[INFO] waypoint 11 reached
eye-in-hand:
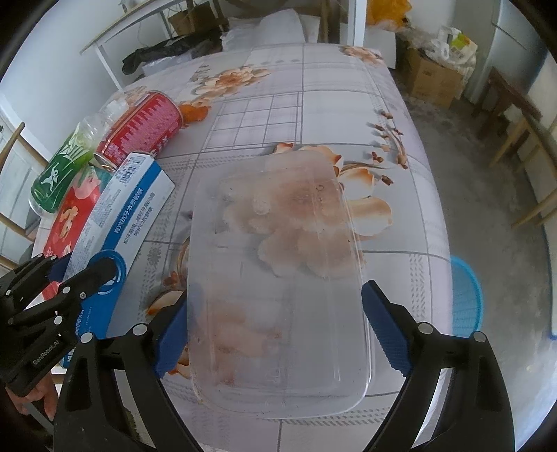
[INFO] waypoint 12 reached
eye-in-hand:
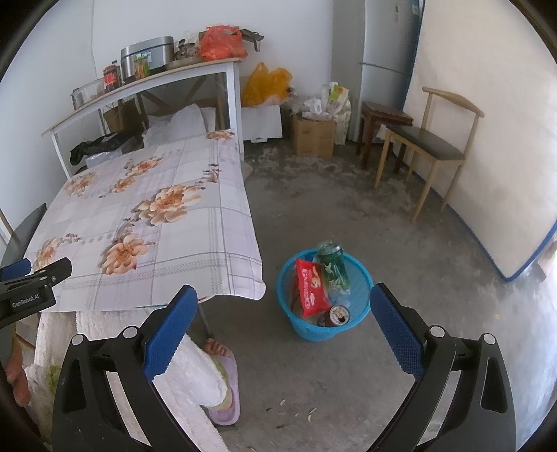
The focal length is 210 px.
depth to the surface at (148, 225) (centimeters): 26.4
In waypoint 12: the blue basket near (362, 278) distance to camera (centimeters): 48.5
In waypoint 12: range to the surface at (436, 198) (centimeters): 111.4
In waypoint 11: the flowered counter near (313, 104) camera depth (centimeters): 20.1
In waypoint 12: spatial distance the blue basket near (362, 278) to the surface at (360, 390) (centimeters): 33.7
